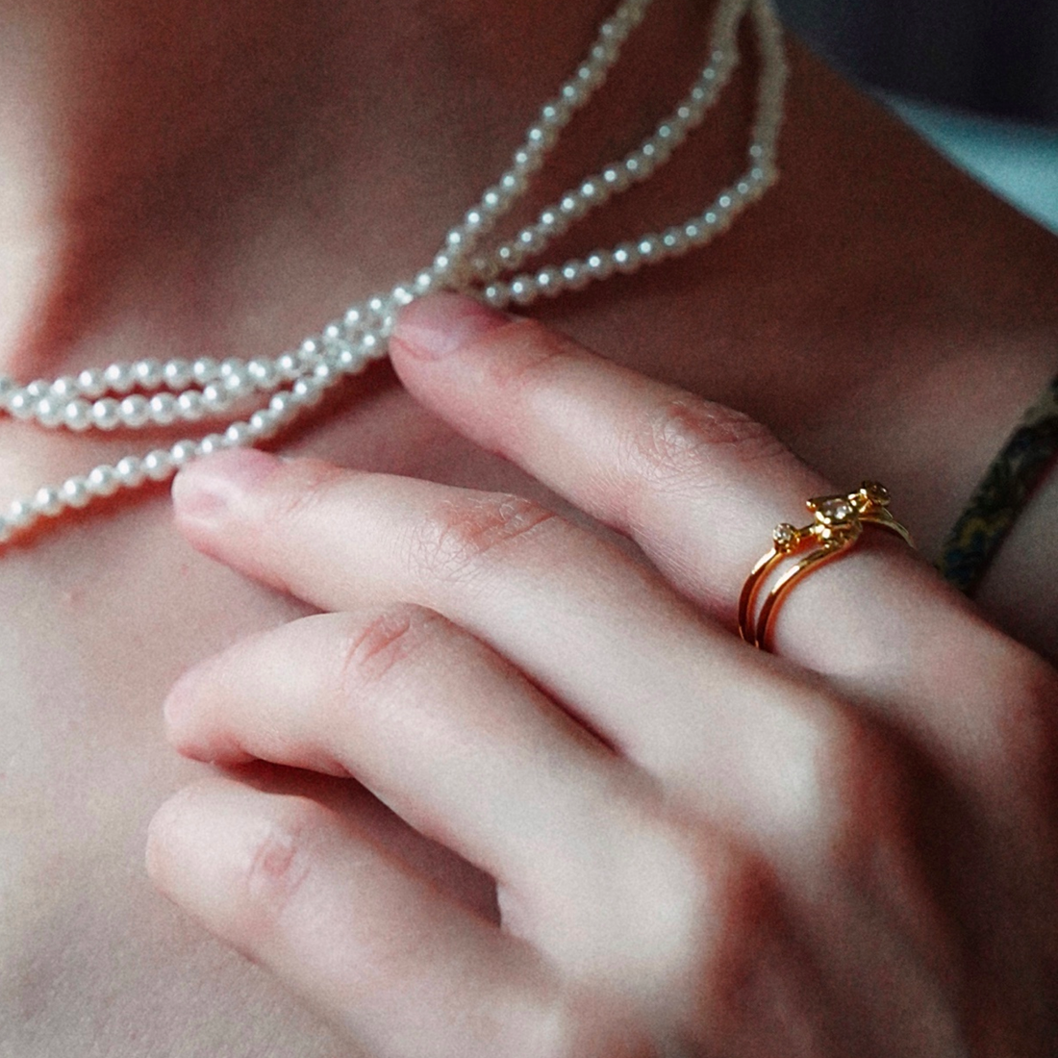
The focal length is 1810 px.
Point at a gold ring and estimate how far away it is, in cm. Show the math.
Pixel: (823, 542)
Opposite edges: (739, 617), (882, 486)
Size in the image = √((882 - 739)² + (617 - 486)²) = 194 px
True size ≈ 1.9 cm
Distance from the camera = focal length · true size / size in the image = 1810 · 1.9 / 194 = 17.7 cm
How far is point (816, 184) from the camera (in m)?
0.23
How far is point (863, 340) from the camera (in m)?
0.21
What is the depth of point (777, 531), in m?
0.17
